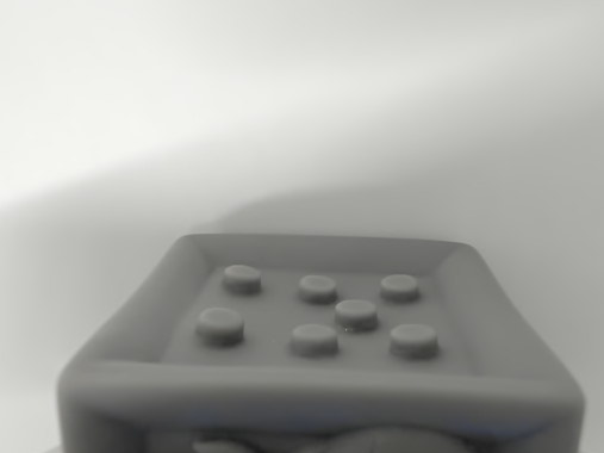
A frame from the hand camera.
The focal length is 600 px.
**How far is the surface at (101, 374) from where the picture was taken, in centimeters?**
6.8

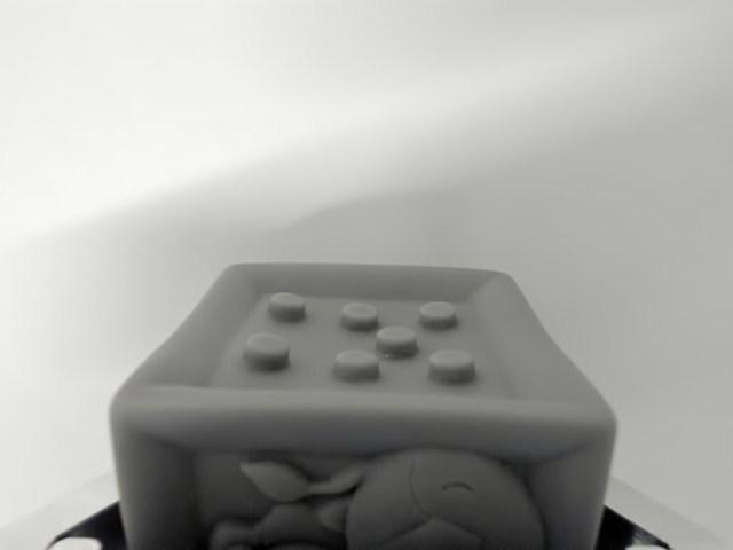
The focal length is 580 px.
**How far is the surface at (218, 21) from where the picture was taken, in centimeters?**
11.7

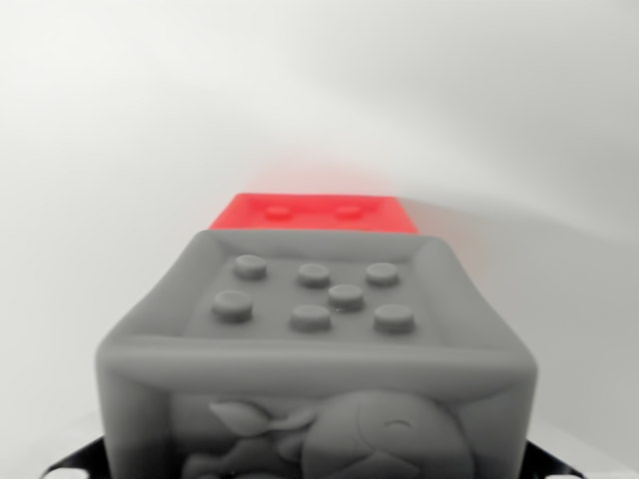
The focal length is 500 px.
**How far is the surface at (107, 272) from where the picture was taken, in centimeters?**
17.6

